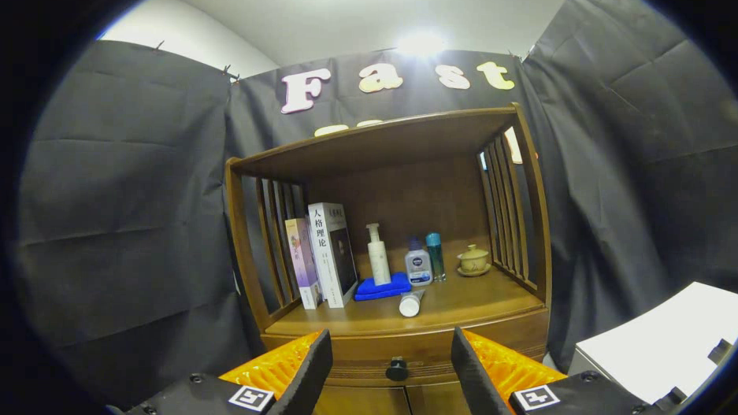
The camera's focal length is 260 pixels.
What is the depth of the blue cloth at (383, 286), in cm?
62.1
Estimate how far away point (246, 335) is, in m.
0.870
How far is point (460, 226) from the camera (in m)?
0.727
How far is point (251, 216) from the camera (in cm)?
94.4
